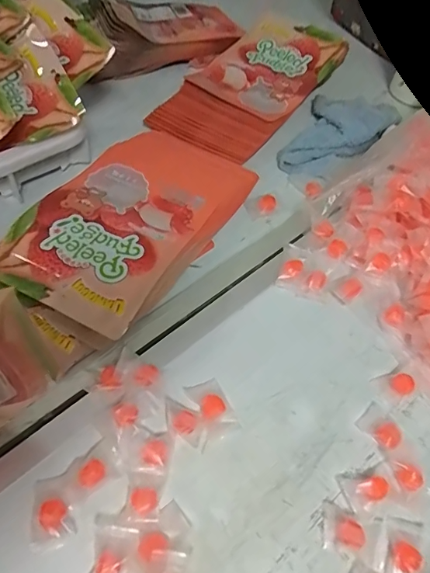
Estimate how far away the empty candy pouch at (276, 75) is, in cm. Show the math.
Endpoints: (186, 78), (347, 44)
Real span ~ 25.1 cm
Span in pixels = sqrt((347 - 186)**2 + (78 - 44)**2) = 165 px
Focal length ~ 440 px
Depth = focal length * real span / span in pixels = 440 * 25.1 / 165 = 66.9 cm
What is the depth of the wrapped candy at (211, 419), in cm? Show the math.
Endpoints: (184, 387), (203, 450)
Real span ~ 5.9 cm
Span in pixels = sqrt((203 - 184)**2 + (450 - 387)**2) = 66 px
Depth = focal length * real span / span in pixels = 440 * 5.9 / 66 = 39.3 cm
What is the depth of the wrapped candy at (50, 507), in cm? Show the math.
Endpoints: (53, 477), (53, 547)
Real span ~ 5.4 cm
Span in pixels = 547 - 477 = 70 px
Depth = focal length * real span / span in pixels = 440 * 5.4 / 70 = 33.9 cm
